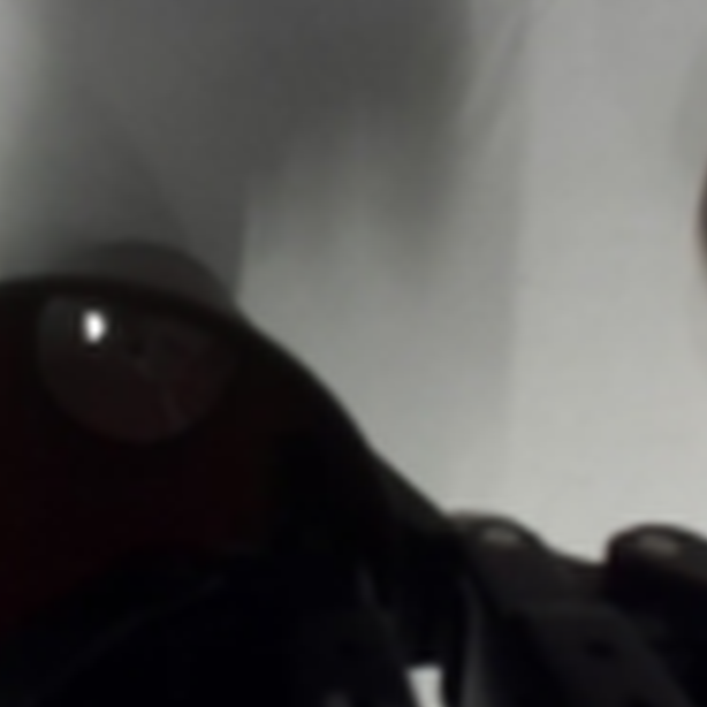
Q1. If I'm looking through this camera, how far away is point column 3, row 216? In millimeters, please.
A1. 242 mm

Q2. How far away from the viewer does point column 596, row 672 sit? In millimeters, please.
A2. 92 mm

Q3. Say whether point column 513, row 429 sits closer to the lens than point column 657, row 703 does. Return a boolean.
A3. False

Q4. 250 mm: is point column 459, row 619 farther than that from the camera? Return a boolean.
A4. False

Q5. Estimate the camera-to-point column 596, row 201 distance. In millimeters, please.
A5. 275 mm

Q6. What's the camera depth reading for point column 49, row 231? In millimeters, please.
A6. 245 mm

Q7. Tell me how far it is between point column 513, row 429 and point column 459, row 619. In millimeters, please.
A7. 175 mm

